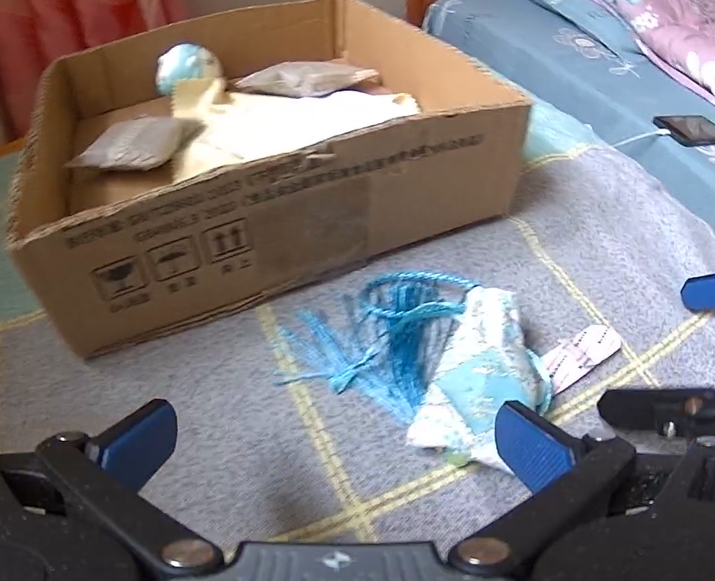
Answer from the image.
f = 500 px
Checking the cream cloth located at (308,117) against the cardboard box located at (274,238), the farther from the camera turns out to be the cream cloth.
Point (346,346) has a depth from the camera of 22.2 centimeters.
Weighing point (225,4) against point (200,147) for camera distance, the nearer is point (200,147).
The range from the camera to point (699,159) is 57.2 centimeters.
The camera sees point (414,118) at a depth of 20.3 centimeters.
